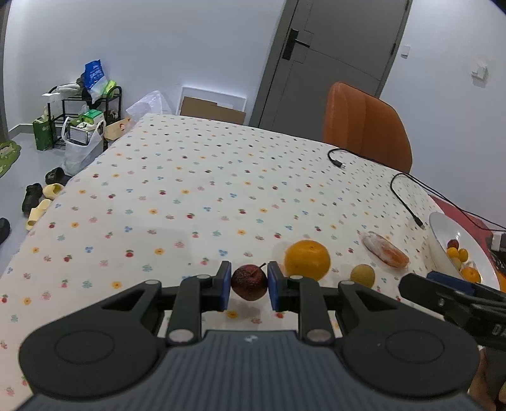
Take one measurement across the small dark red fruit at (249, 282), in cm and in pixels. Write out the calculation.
Physical size ≈ 2.1 cm
Endpoints: (249, 264), (249, 301)
Size in the image = 301 - 264 = 37 px
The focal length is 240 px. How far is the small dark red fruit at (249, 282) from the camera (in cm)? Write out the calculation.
Distance = focal length × physical size / size in the image = 240 × 2.1 / 37 = 13.6 cm
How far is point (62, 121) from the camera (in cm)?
133.9
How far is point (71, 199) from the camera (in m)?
0.187
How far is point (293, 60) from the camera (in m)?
1.286
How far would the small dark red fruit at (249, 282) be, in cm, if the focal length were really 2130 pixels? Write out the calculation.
Distance = focal length × physical size / size in the image = 2130 × 2.1 / 37 = 120.9 cm
